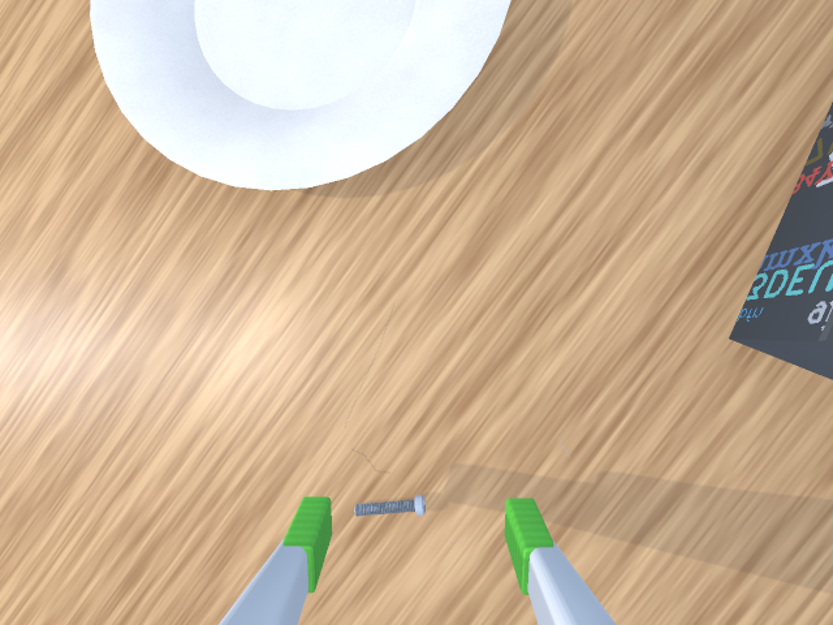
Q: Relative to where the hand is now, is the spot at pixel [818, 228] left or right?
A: Right.
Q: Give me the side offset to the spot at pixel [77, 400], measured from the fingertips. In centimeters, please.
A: Left: 13.6 cm.
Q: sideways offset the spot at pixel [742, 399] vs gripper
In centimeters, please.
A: Right: 10.4 cm.
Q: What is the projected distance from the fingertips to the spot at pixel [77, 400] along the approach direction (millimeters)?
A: Approximately 45 mm.
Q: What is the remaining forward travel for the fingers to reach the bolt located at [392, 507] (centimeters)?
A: Approximately 1.9 cm.
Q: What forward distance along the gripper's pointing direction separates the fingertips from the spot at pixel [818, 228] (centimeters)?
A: Approximately 1.1 cm.
